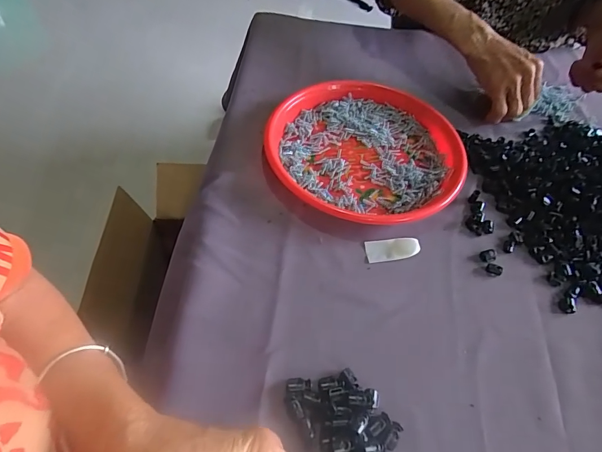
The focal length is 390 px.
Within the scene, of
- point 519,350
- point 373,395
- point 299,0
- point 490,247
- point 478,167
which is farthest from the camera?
point 299,0

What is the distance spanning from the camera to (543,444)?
31.8cm

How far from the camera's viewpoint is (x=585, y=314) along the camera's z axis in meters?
0.386

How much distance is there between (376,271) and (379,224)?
5.1 cm

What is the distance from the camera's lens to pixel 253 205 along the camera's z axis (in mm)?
432

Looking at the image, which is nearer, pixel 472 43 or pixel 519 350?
pixel 519 350

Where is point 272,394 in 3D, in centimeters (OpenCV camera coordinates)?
(-2.4, 14.0, 32.6)

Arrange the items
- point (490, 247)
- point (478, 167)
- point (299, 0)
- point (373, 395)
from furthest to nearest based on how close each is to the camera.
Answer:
1. point (299, 0)
2. point (478, 167)
3. point (490, 247)
4. point (373, 395)

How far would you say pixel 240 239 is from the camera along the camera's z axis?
411 millimetres

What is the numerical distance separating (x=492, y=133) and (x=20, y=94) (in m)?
2.048

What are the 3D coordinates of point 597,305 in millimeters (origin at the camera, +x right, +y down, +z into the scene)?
(297, 80, 391)

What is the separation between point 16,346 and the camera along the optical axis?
24.1cm

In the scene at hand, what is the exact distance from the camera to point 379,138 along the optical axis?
0.505m

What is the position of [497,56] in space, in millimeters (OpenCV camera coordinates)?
(248, -214, 493)

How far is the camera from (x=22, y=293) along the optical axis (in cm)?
26.6

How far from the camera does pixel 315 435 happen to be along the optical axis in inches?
12.08

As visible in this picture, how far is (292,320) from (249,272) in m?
0.065

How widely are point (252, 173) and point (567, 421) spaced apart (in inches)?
15.10

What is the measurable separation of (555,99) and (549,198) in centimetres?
22.6

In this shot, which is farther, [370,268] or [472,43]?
[472,43]

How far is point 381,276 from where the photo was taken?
0.398 m

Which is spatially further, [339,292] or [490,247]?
[490,247]

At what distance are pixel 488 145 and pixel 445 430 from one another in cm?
35.4
